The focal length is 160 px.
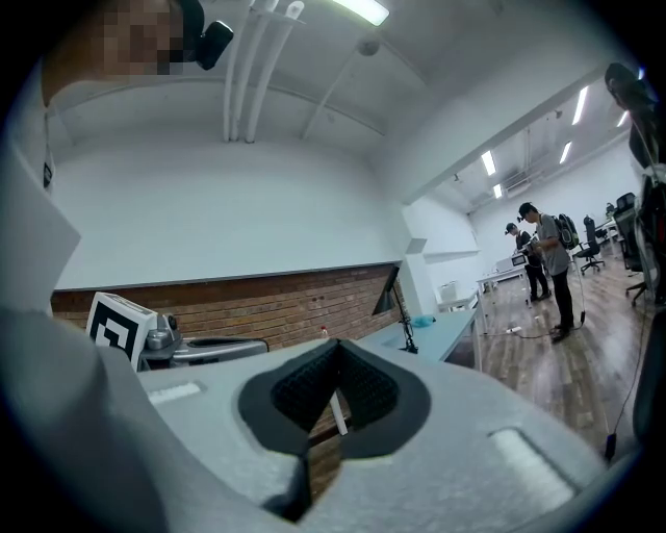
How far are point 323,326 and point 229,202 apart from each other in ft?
3.953

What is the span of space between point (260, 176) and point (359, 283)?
1.348 metres

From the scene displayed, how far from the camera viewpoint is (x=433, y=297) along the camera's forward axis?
5.953 feet

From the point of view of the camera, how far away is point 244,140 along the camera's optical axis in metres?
1.196

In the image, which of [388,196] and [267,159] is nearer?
[267,159]

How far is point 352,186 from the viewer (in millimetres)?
1737

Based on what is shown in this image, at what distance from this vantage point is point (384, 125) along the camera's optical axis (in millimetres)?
1772

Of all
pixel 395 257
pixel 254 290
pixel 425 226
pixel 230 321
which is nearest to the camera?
pixel 230 321

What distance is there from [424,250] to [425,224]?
0.607 metres

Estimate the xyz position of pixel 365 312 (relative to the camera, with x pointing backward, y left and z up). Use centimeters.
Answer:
(-146.7, -28.7, -48.4)

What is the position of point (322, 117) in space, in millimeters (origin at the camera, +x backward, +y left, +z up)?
(-1436, 163, 1693)

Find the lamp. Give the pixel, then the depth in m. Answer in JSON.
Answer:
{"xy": [387, 299], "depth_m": 0.837}

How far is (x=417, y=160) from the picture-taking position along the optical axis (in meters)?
1.551

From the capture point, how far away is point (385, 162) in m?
1.931

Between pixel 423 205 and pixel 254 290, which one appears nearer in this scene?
pixel 254 290

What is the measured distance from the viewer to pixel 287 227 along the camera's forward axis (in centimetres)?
118.2

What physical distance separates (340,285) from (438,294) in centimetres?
142.9

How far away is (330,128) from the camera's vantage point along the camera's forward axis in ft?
5.290
